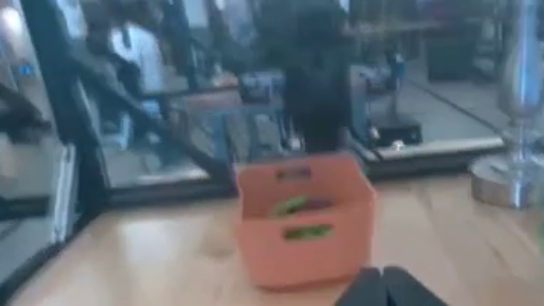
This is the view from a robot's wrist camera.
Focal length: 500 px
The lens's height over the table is 24.3cm.
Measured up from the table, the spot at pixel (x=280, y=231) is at 6.7cm.
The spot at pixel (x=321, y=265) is 2.4cm above the table.
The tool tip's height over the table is 18.3cm.
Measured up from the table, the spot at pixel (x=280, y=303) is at 0.0cm.
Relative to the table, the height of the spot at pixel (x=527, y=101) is 12.4cm.
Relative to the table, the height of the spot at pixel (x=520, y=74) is 15.6cm.
